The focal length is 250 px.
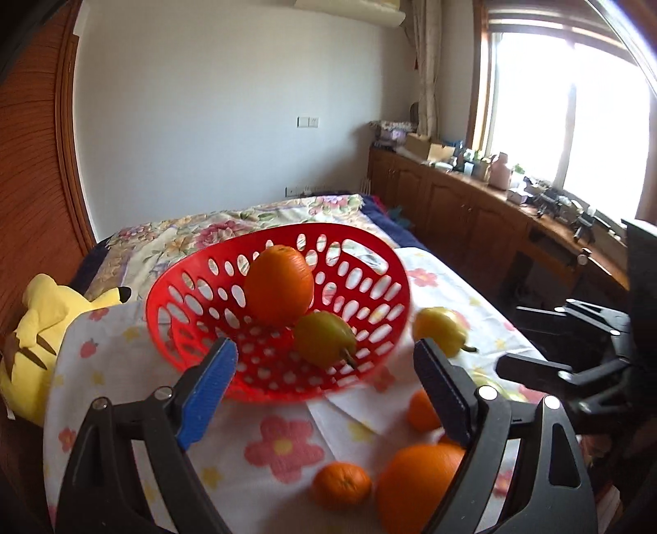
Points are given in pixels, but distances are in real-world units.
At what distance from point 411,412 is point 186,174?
6.646 feet

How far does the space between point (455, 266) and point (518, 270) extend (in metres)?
0.420

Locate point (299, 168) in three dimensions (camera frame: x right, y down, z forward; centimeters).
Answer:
(-22.3, -86.1, 195.2)

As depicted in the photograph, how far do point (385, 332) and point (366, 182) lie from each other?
2183 mm

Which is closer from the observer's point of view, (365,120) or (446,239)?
(446,239)

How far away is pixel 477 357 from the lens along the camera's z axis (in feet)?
0.874

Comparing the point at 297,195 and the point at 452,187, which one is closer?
the point at 452,187

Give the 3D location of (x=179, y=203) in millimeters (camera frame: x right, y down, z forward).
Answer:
(-1175, -551, 1718)

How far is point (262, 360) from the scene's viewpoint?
0.839ft

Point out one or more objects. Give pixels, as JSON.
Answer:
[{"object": "tilted red basket", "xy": [369, 263]}]

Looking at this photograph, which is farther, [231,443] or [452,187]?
[452,187]

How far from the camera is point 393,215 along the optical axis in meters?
1.792

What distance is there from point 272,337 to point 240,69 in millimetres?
1914

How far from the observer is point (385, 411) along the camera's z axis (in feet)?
0.704

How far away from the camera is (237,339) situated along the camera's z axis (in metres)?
0.275

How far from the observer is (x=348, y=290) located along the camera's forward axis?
0.982 ft

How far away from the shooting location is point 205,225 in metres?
1.077

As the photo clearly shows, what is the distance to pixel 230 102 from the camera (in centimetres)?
142.7
